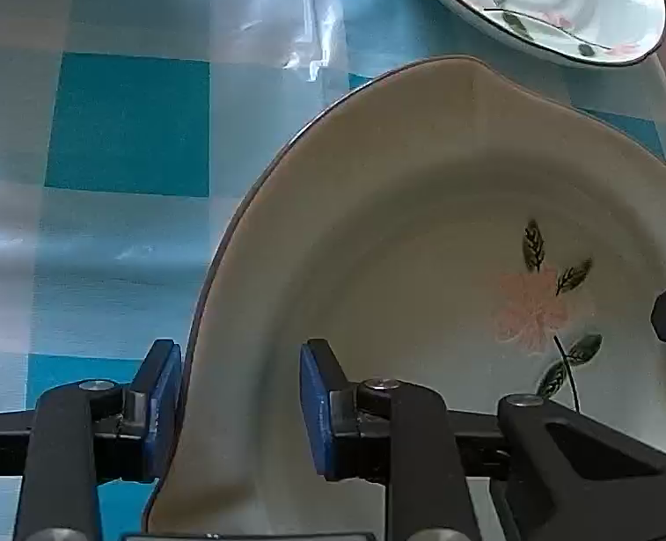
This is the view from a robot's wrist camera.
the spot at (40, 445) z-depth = 0.08 m
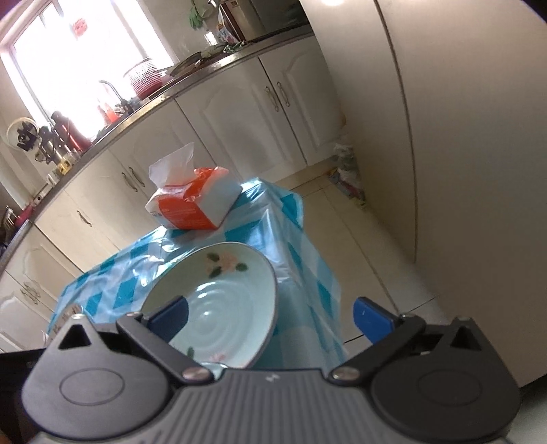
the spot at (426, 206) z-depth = 0.50 m
